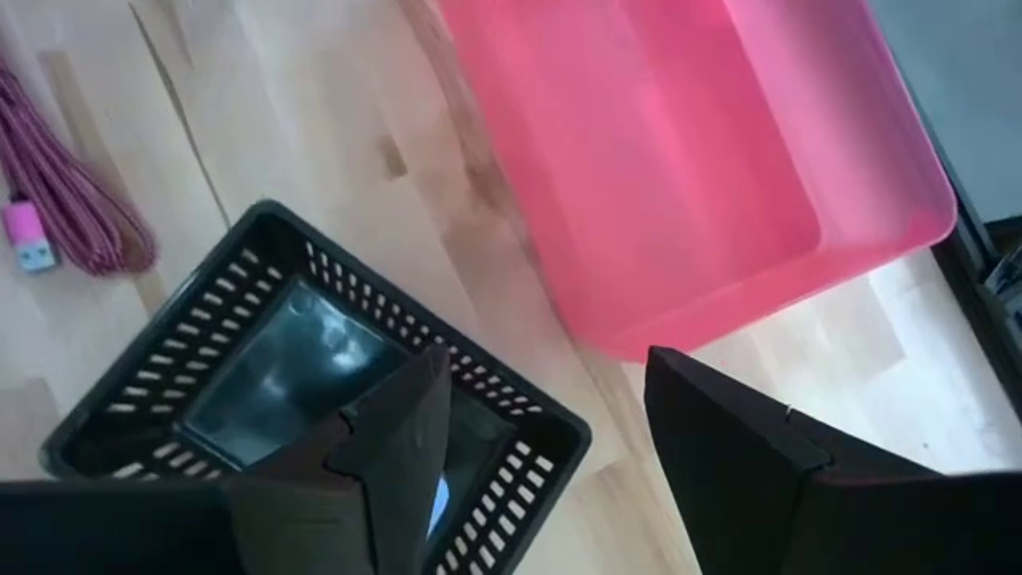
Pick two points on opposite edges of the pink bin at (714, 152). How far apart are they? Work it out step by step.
Actual size ≈ 19.0 cm
Edges: (516, 194), (886, 48)
Size in the image = √((886 − 516)² + (194 − 48)²) = 398 px
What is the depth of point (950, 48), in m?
0.35
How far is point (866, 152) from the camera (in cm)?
26.8
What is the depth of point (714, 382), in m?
0.09
